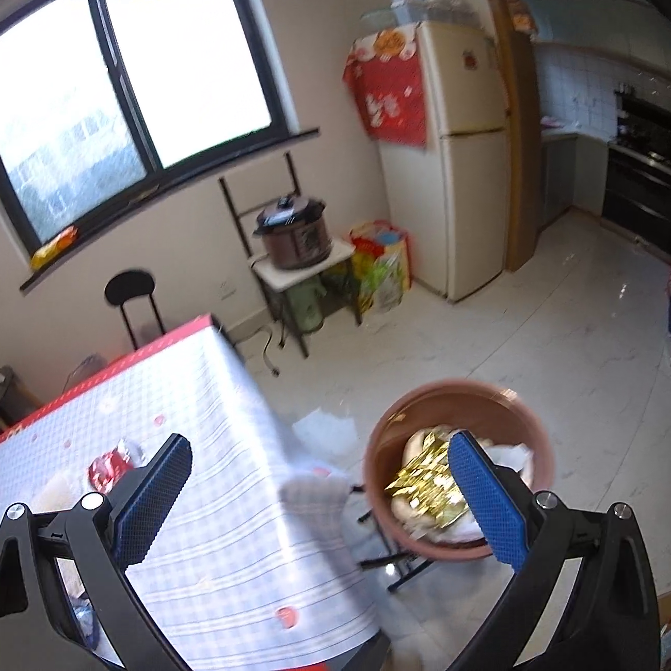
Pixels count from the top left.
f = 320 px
For a person standing where the camera is and facing the same way, which hand, right or left, is farther from the fridge @ (449, 198)? left
A puck slides from the fridge @ (449, 198) horizontally toward the left border of the image. Will it go over the image's central vertical line? yes
